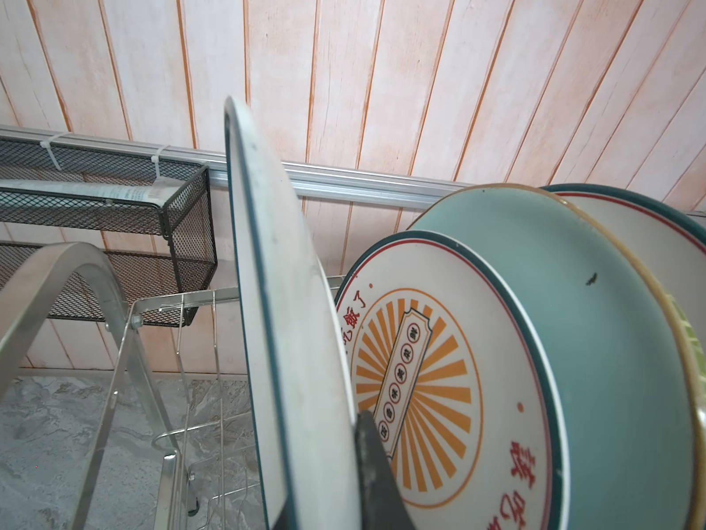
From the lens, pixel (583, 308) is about 129 mm away.
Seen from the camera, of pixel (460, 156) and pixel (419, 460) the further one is pixel (460, 156).
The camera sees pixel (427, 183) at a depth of 403 mm.
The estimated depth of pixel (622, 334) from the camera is 116 mm.
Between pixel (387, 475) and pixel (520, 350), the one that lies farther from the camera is pixel (520, 350).
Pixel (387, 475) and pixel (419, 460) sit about 115 mm from each other.
